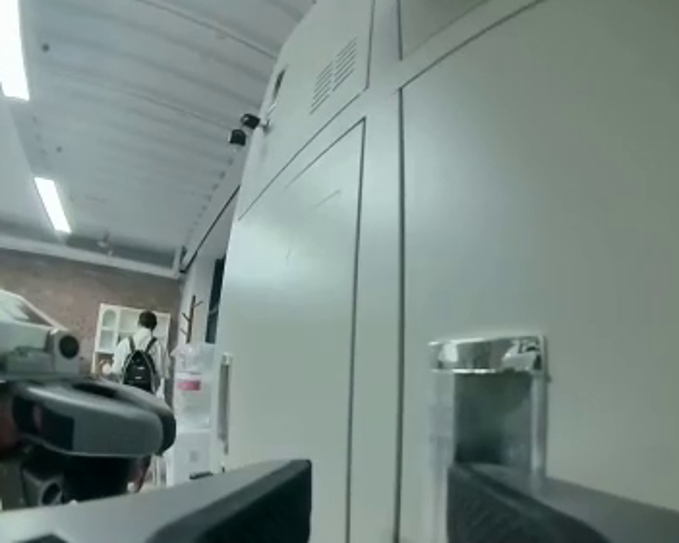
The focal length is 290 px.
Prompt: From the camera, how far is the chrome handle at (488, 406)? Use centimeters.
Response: ~8.9 cm

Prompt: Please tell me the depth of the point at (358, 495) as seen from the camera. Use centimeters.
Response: ~10.8 cm

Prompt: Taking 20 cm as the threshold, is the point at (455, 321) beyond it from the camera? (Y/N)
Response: N

